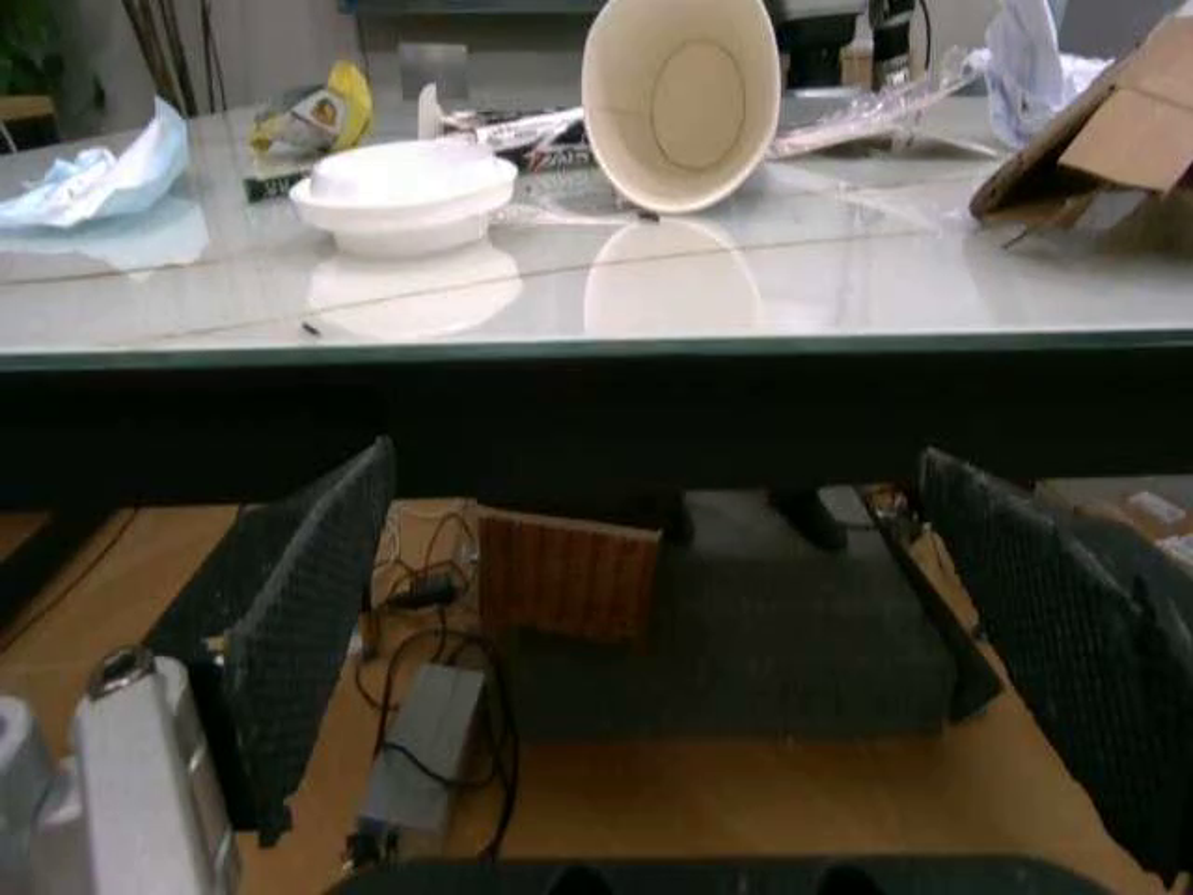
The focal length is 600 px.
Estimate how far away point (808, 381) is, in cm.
17.9
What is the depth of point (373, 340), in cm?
17.5
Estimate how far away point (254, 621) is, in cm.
7.2
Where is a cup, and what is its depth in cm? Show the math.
Pixel: (681, 101)
Opposite edges: (582, 107), (780, 107)
Span in pixels = 780 - 582 = 198 px
Real span ≈ 9.2 cm
Depth = focal length · real span / span in pixels = 600 · 9.2 / 198 = 27.9 cm
